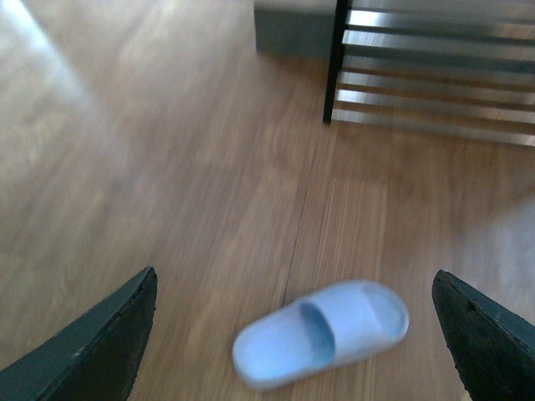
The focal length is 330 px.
lateral and vertical gripper move to the floor slipper at column 337, row 332 (inches): right by 3.0 and down by 10.7
fingertip plane to the floor slipper at column 337, row 332 (inches): 7.9
